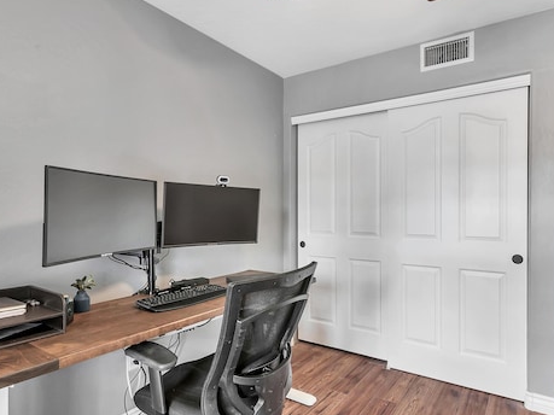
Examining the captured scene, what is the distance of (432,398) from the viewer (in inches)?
84.6

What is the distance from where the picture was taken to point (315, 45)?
259 centimetres

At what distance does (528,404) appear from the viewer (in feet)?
6.45

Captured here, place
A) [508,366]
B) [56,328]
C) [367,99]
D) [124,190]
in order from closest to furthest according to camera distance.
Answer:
[56,328]
[124,190]
[508,366]
[367,99]

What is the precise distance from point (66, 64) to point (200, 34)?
965 mm

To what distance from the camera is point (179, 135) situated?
2.31 m

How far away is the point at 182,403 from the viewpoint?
52.6 inches

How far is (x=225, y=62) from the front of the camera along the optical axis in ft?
8.68

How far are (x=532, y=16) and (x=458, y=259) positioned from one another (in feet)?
5.36

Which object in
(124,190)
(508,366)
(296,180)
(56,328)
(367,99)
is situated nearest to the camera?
(56,328)

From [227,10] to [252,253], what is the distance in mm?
1776

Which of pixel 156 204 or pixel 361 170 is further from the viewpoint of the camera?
pixel 361 170

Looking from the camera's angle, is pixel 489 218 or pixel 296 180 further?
pixel 296 180

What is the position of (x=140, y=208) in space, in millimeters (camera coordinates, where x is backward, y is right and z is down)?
(-1834, -688, 4)

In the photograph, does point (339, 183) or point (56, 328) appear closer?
point (56, 328)

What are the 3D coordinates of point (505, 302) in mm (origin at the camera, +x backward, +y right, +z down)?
(-2106, 1517, 628)

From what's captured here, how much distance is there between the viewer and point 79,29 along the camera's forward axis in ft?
6.09

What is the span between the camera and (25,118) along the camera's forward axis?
66.3 inches

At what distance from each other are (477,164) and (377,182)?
758mm

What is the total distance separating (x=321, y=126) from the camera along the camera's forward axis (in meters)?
3.05

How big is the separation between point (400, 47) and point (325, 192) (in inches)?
51.1

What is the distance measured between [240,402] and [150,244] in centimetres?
97

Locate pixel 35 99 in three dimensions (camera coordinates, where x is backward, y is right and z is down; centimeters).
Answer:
(-171, -111, -50)
